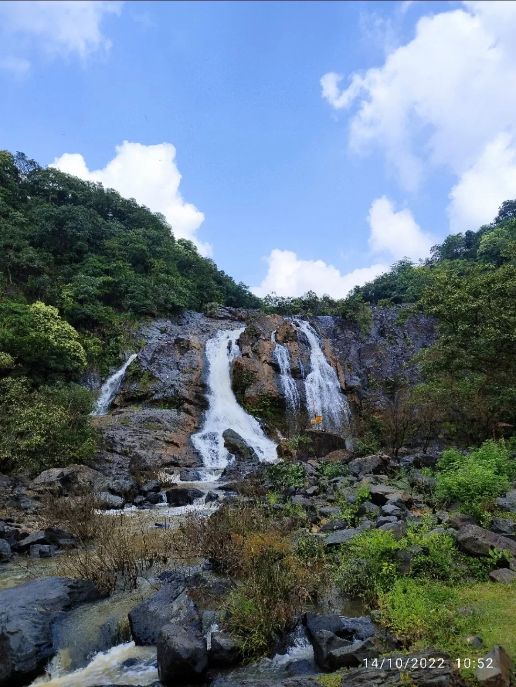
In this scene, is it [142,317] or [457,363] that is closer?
[457,363]

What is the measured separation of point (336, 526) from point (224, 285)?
3541 cm

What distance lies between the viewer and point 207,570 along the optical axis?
6.15 m

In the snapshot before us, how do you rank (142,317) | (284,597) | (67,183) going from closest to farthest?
(284,597) < (142,317) < (67,183)

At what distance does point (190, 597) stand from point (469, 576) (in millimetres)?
3344

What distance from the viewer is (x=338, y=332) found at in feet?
102

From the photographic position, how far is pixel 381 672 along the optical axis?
3.27 m

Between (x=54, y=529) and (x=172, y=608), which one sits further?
(x=54, y=529)

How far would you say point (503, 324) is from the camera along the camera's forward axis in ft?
43.1

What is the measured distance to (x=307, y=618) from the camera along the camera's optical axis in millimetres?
4449

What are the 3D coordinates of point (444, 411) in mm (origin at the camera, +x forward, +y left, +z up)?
(16344, -7183, -2609)

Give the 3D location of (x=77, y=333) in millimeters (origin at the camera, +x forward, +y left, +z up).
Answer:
(24562, 10462, 596)

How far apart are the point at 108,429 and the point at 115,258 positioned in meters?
16.6

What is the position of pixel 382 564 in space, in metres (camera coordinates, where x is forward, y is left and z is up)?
(5.13, -1.51, -2.68)

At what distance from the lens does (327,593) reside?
5.33m

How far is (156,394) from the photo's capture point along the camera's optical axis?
22.9m

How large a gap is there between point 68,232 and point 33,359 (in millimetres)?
14408

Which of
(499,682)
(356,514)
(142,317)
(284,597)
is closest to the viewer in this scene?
(499,682)

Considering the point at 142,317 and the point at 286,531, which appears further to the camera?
the point at 142,317

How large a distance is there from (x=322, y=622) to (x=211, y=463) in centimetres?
1516

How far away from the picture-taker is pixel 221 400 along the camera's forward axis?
24016mm

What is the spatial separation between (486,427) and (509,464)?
6837 mm

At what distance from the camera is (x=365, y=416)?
79.2 ft
